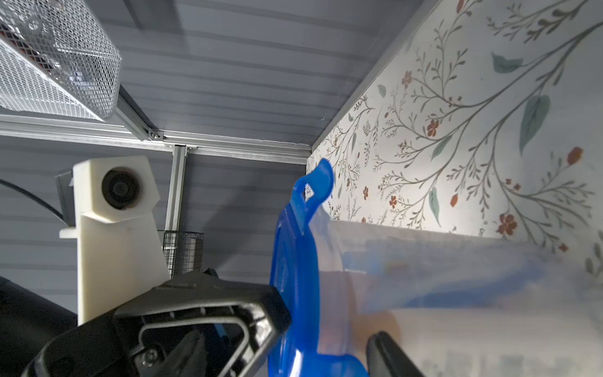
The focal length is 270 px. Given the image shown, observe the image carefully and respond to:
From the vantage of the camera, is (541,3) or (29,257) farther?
(29,257)

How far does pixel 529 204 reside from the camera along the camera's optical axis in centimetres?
16.8

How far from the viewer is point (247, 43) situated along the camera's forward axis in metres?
0.399

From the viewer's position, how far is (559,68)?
0.512 feet

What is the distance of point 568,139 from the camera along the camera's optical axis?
0.150m

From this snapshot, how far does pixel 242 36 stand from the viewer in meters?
0.384

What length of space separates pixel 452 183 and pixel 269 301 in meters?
0.192

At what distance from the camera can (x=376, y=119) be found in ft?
1.224

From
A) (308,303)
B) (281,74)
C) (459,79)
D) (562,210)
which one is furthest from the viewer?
(281,74)

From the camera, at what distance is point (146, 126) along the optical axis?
71.5 cm

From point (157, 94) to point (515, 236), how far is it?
0.614 meters

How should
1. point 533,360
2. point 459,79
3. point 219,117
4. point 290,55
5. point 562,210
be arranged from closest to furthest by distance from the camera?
point 533,360 → point 562,210 → point 459,79 → point 290,55 → point 219,117

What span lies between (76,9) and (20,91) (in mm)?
99

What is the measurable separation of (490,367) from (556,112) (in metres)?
0.131

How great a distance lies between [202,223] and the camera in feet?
2.547

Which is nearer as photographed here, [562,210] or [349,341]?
[349,341]

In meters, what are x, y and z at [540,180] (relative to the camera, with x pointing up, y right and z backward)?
(0.004, 0.135, -0.162)

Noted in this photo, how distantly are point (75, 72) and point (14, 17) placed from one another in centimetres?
7.3

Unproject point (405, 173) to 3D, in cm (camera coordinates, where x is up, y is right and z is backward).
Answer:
(1.5, 10.9, -29.6)

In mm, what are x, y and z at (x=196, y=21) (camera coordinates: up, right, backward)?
(206, -140, -358)

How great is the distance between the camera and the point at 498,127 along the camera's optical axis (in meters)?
0.192

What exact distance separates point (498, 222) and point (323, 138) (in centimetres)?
54.1

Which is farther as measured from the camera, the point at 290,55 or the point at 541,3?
the point at 290,55
